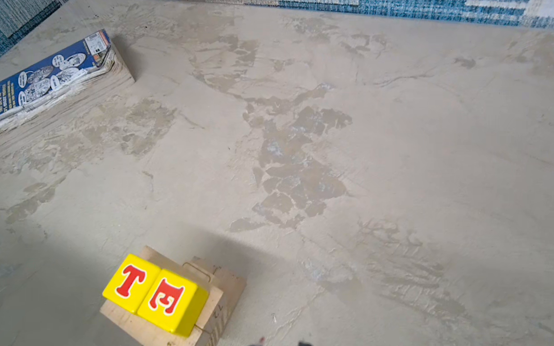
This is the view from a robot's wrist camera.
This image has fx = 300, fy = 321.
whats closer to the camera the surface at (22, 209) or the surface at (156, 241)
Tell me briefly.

The surface at (156, 241) is nearer the lens.

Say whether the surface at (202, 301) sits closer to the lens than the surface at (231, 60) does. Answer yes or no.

yes

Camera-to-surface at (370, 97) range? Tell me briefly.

The camera is 35.0 cm from the surface at (370, 97).

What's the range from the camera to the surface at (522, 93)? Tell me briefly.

Its depth is about 31.7 cm.

